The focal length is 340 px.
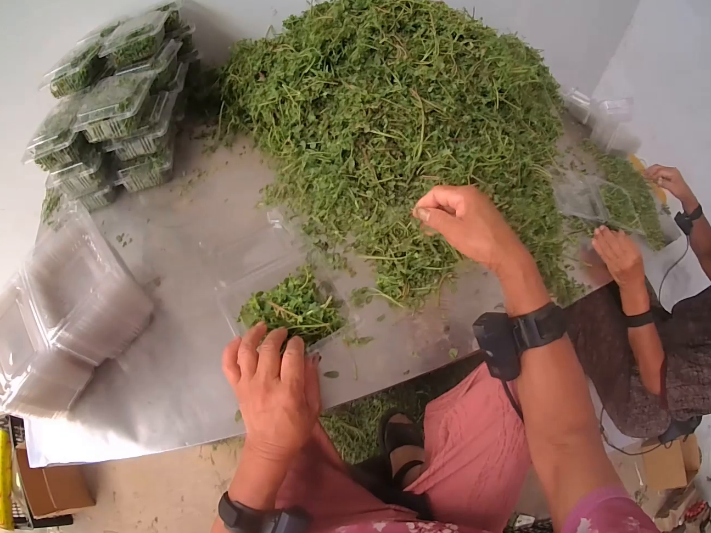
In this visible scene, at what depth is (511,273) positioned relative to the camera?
30.1 cm

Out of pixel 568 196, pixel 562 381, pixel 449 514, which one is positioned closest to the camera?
pixel 562 381

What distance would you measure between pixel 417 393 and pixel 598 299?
63.1 centimetres

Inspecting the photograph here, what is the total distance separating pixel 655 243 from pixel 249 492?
942 millimetres

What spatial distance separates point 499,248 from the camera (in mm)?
301

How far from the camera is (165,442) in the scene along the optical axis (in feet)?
1.02

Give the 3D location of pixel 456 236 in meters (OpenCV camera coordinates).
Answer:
(0.100, -0.031, 0.324)

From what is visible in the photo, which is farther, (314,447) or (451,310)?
(314,447)

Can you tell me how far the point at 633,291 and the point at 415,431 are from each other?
52.3 cm

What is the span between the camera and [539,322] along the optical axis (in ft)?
0.95

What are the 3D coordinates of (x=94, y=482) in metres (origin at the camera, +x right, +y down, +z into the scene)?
(-1.047, 0.840, 0.824)

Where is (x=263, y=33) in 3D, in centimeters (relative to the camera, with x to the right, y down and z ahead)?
(-22.9, -59.3, 68.1)

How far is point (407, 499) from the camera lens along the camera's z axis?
0.52 metres

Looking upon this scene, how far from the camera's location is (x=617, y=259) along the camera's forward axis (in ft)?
1.53

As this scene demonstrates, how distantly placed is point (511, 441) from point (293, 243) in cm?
38.4

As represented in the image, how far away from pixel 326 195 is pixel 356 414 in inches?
32.61

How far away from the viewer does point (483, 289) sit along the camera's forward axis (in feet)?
1.45

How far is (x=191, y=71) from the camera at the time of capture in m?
0.58

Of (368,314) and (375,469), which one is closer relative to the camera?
(368,314)

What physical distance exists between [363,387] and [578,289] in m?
0.38

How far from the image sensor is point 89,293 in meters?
0.25

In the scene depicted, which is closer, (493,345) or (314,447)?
(493,345)

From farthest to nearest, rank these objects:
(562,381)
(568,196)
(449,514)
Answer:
(568,196)
(449,514)
(562,381)
